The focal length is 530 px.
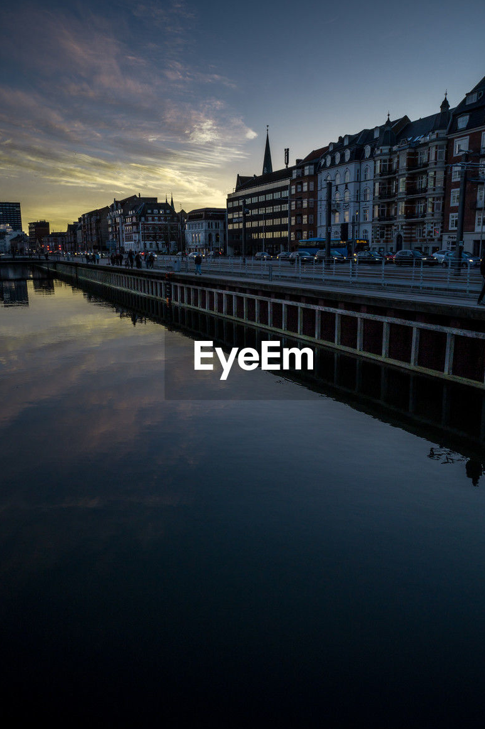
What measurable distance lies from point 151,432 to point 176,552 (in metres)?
7.33

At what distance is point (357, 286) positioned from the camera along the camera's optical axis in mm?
30647

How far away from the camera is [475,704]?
6.69 meters

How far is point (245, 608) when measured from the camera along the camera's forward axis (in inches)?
336

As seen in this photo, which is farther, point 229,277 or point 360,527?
point 229,277

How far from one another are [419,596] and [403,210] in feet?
240

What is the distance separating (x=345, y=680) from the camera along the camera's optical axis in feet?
23.3

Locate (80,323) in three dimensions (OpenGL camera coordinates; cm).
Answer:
(-1419, 363, -4622)

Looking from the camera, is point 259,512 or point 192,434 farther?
point 192,434

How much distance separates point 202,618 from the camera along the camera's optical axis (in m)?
8.35

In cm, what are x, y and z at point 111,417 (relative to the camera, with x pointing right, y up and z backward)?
(-467, -190, -1884)

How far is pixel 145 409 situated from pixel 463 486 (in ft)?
37.4

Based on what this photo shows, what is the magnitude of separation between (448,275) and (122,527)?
18.8 meters

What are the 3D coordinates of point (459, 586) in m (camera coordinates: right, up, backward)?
(3.68, -3.76, -9.00)

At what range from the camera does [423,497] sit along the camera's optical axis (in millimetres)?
12311

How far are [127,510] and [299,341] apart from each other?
21520mm

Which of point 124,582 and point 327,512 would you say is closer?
point 124,582

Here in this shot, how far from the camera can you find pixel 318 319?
30.0 metres

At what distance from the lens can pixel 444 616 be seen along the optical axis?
27.1 ft

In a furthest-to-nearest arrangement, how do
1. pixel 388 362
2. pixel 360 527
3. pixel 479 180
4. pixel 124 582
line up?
1. pixel 479 180
2. pixel 388 362
3. pixel 360 527
4. pixel 124 582

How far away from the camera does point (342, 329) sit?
2818 centimetres

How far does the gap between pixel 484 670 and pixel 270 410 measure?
12.6 metres

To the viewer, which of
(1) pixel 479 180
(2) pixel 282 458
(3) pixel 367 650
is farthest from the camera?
(1) pixel 479 180
